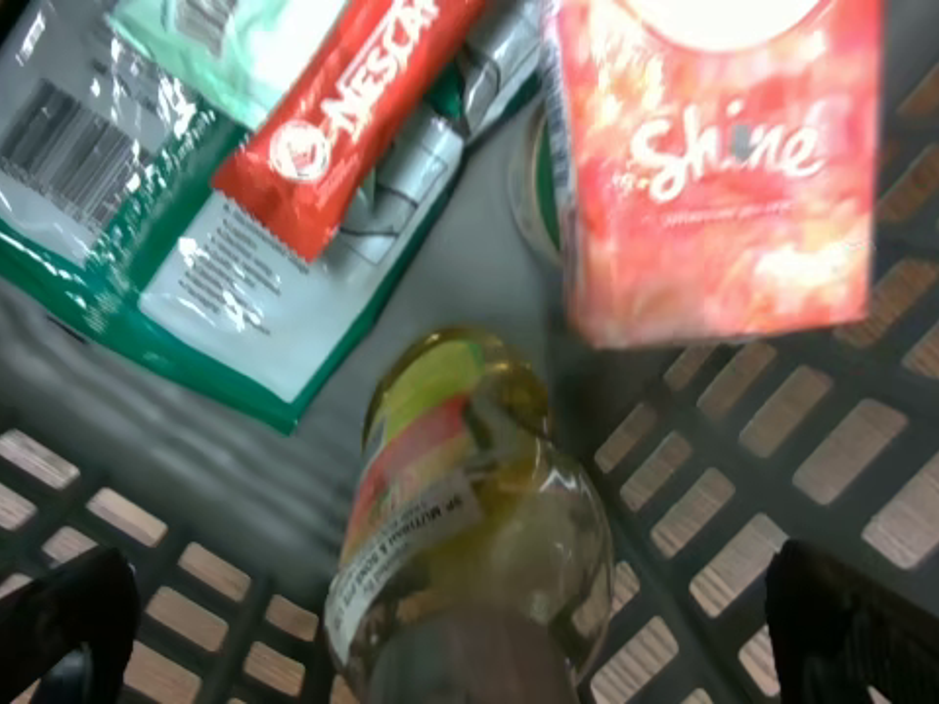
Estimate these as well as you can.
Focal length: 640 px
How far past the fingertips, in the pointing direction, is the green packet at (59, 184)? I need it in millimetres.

122

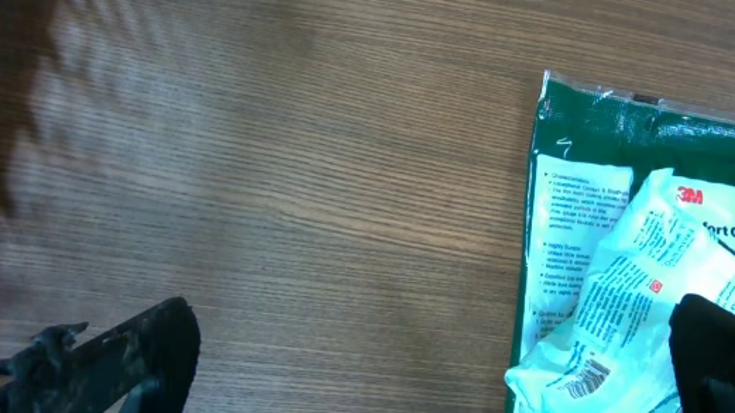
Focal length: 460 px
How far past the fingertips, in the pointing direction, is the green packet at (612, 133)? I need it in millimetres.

160

